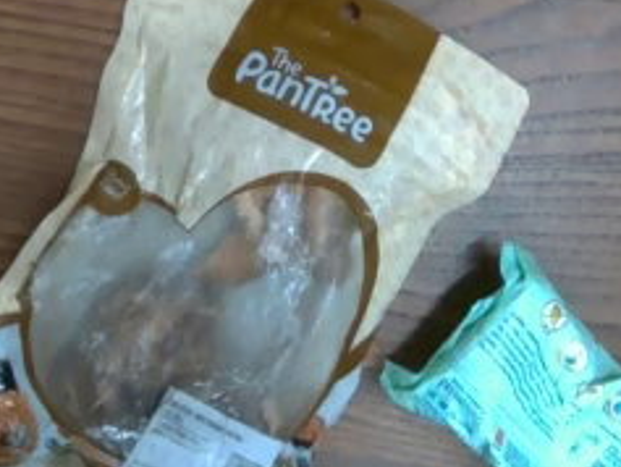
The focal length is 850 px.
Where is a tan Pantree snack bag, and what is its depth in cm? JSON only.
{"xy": [305, 124], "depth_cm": 30.5}
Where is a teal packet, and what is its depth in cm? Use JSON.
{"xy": [596, 449], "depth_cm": 31.0}
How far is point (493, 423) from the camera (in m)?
0.299
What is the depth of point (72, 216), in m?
0.322
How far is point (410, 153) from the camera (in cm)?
31.3
